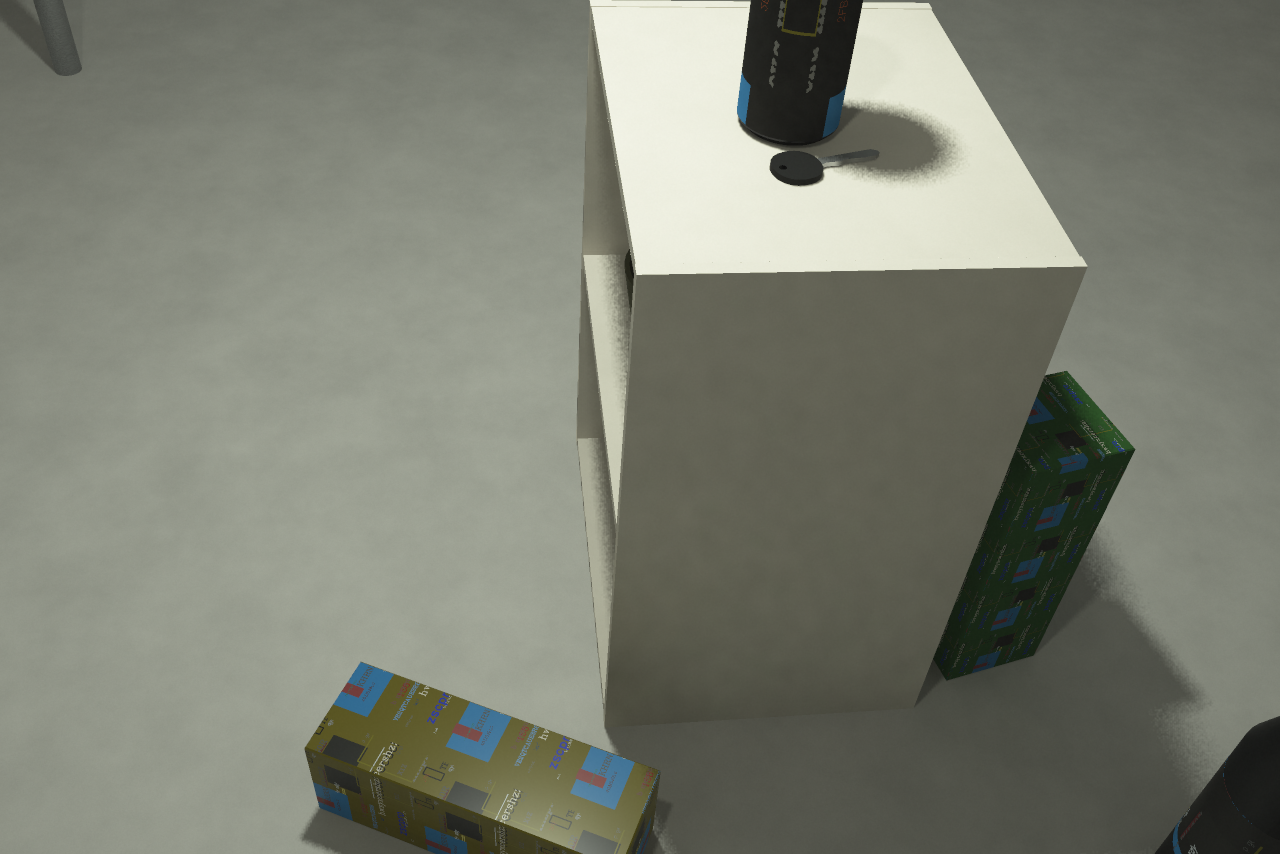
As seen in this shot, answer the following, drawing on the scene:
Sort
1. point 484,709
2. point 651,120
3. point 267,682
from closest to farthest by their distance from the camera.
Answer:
point 651,120
point 484,709
point 267,682

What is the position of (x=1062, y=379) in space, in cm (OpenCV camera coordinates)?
(25.8, -2.9, 73.9)

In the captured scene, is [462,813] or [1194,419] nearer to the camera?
[462,813]

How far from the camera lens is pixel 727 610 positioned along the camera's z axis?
2.325 feet

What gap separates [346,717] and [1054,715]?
0.461m

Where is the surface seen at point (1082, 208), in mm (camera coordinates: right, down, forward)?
(457, -226, 1252)

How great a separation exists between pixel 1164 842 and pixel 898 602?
21.5 centimetres

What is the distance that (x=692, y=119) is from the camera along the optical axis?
0.625 metres

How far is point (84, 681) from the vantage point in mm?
786

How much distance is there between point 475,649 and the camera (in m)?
0.821

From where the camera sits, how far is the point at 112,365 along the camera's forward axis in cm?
99.9

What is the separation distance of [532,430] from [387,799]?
35.7 centimetres

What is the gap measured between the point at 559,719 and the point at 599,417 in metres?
0.254

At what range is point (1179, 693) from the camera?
0.830 metres

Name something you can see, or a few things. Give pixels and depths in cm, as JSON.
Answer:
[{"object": "key", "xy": [811, 166], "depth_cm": 59.3}]

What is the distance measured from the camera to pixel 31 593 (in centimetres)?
83.3

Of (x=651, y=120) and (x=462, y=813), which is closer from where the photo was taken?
(x=651, y=120)

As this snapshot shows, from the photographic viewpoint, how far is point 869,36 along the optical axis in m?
0.703
